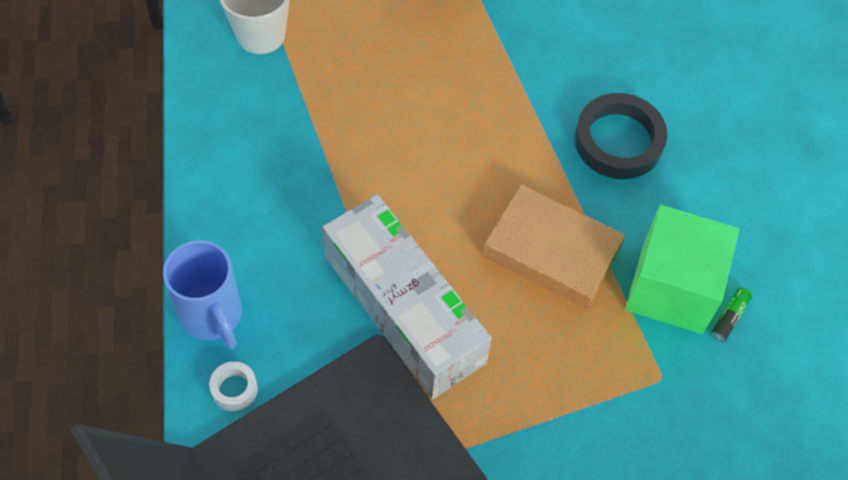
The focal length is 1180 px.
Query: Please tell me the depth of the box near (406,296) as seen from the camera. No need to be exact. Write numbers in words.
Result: One hundred twenty-one centimetres.
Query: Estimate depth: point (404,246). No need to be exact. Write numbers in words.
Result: One hundred twenty-four centimetres.
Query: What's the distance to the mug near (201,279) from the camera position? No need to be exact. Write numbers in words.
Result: One hundred twenty-seven centimetres.
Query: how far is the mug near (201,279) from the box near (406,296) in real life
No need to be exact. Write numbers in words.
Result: Twenty-three centimetres.
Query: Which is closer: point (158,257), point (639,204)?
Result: Point (639,204).
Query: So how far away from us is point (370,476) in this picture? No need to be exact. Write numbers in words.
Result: One hundred eighteen centimetres.
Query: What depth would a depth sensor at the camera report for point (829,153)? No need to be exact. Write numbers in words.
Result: One hundred thirty-nine centimetres.
